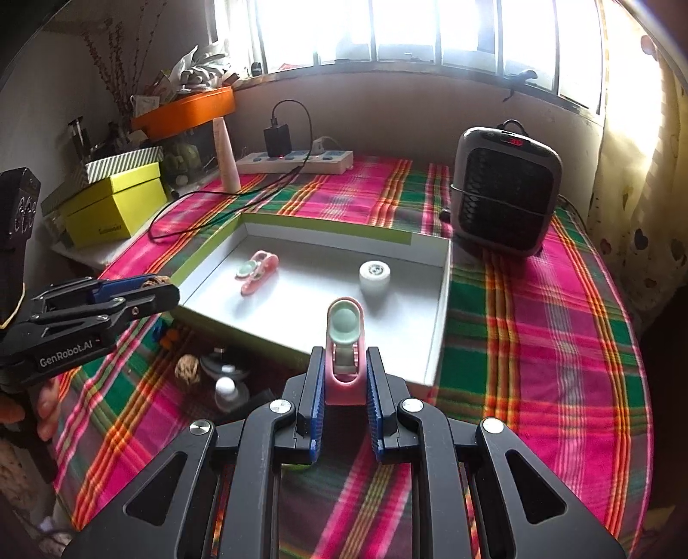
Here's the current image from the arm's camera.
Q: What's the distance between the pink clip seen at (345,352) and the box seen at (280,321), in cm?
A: 12.0cm
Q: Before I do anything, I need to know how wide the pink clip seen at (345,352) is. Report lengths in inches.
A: 0.7in
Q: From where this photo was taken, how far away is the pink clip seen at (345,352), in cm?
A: 11.2cm
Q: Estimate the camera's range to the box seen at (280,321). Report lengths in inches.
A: 8.7in
